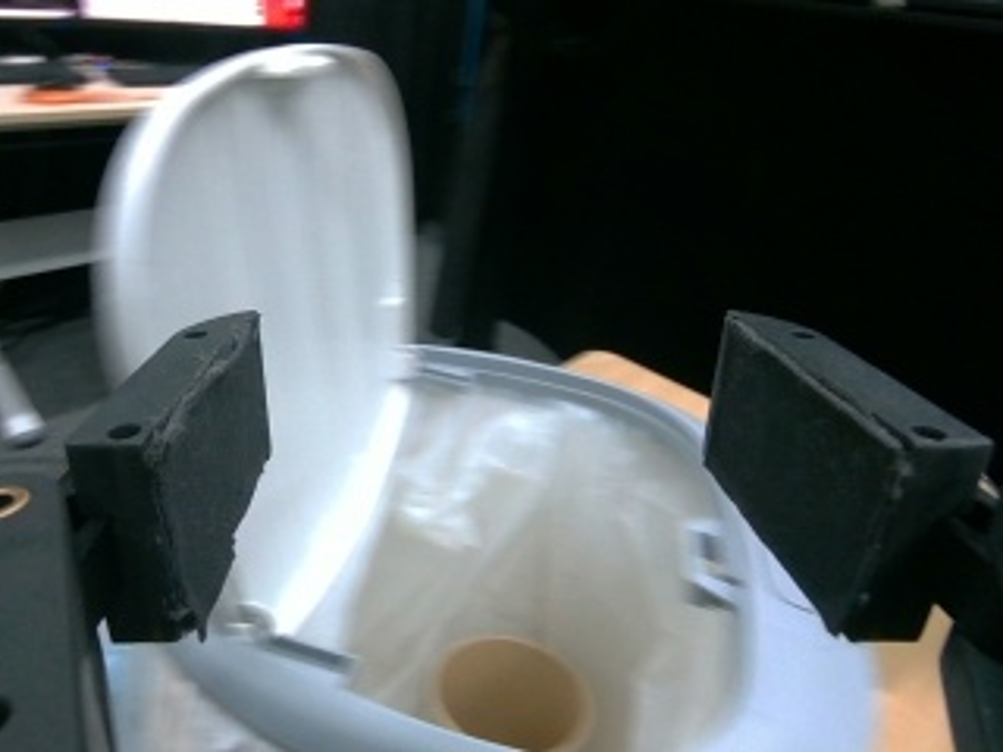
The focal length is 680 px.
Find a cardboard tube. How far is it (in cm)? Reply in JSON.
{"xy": [515, 694], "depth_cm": 32.3}
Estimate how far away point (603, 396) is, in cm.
29.4
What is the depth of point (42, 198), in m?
1.797
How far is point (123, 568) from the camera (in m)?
0.073
